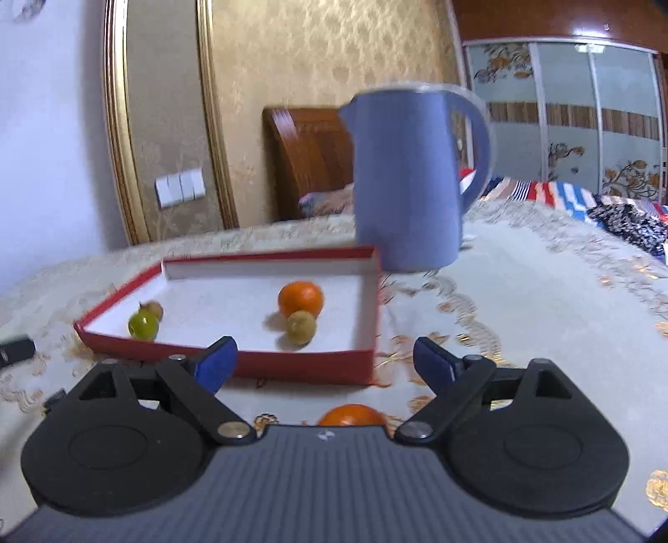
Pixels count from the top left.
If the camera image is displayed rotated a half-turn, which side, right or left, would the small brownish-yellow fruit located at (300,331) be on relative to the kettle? right
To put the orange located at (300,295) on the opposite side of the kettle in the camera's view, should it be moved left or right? right
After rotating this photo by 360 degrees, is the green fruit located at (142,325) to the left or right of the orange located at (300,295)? left
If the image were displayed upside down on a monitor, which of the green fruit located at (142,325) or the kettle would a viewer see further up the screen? the green fruit
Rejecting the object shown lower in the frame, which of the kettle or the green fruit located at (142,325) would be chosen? the kettle
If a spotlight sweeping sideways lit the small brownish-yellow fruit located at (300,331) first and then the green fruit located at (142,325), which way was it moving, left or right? left
